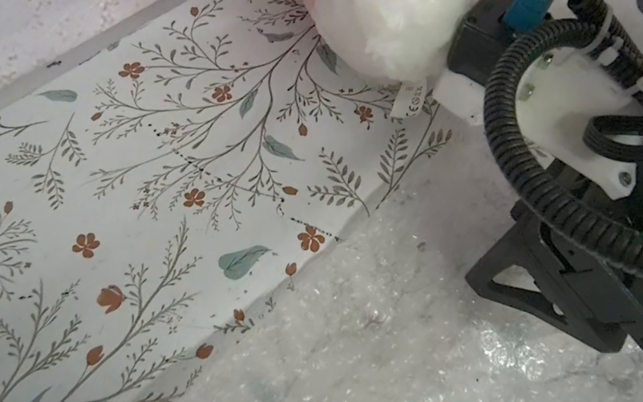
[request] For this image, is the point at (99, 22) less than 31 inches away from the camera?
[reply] Yes.
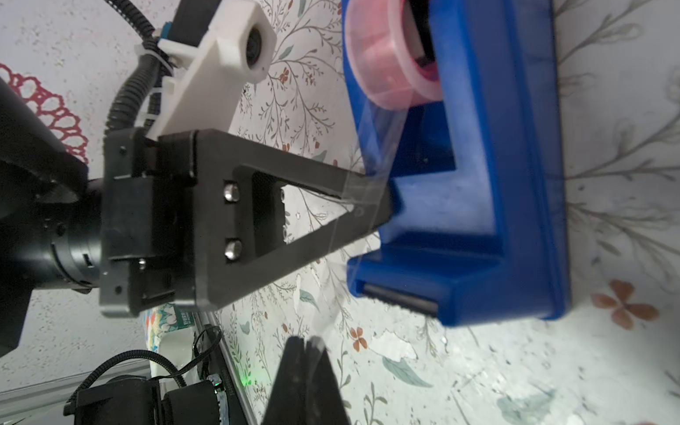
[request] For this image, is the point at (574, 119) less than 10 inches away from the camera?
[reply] Yes.
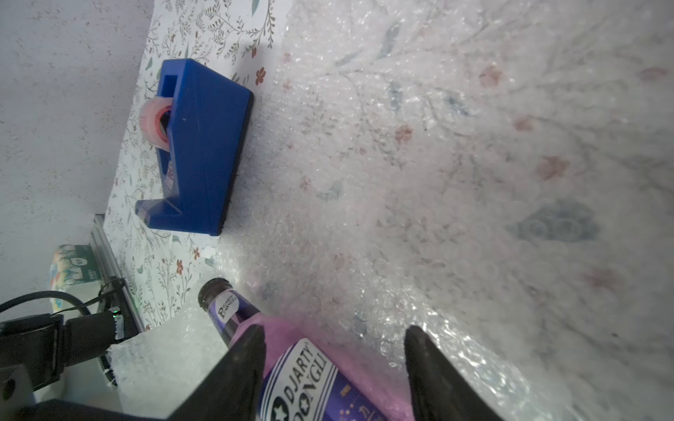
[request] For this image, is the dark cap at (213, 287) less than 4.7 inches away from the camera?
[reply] No.
